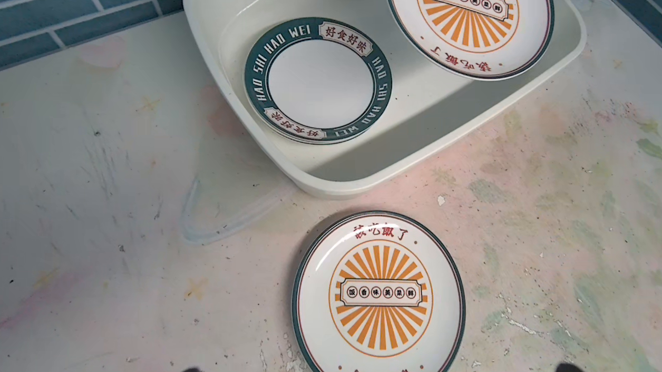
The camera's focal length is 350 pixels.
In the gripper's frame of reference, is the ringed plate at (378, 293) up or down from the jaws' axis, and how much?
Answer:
The gripper should go 19.4 cm down.
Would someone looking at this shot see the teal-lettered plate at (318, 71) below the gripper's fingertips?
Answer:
No.
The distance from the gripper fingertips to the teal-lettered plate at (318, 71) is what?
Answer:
40.6 cm away.
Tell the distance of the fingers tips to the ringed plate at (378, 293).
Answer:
Close to 29.2 cm.
